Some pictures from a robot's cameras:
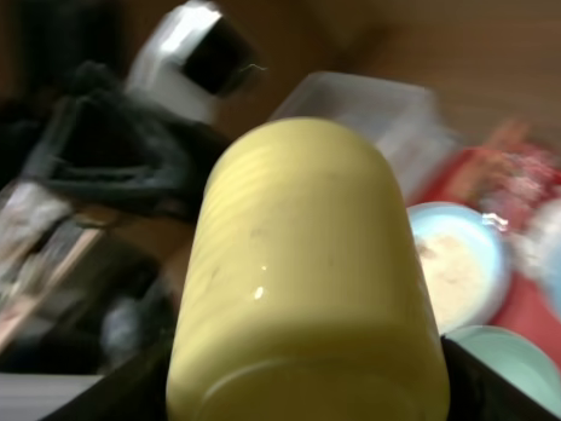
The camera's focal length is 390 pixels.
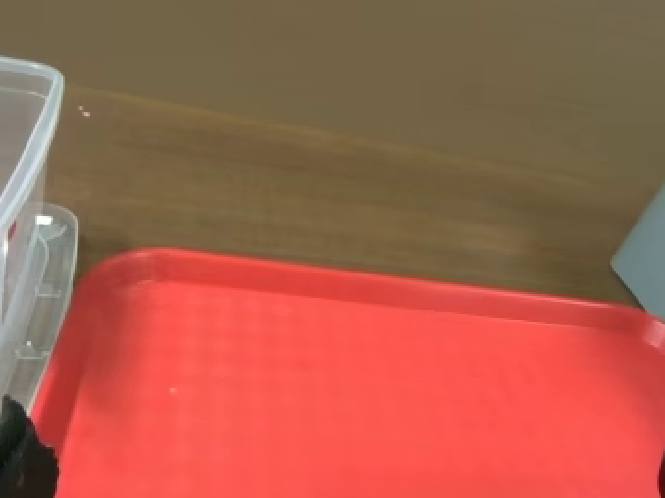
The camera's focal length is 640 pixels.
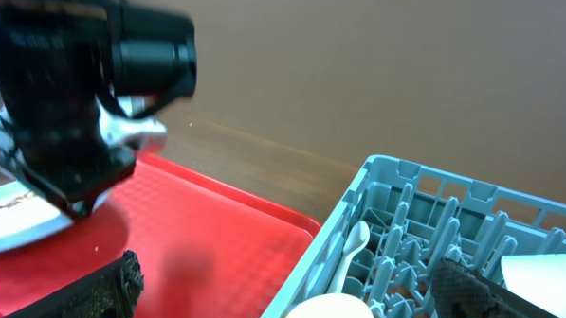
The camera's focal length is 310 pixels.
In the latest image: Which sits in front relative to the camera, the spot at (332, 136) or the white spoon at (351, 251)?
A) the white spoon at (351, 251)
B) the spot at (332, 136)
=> A)
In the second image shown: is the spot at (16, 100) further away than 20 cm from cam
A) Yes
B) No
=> A)
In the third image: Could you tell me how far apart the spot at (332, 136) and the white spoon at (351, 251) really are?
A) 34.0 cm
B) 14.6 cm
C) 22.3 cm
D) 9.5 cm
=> A)
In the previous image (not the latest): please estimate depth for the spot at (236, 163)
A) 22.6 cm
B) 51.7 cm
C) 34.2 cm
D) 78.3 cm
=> B)
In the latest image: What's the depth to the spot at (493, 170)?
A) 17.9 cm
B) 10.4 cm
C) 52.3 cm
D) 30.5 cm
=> C)
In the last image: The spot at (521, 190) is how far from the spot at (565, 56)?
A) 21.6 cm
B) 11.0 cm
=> A)
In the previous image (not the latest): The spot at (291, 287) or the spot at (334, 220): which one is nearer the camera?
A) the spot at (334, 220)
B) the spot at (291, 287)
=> B)
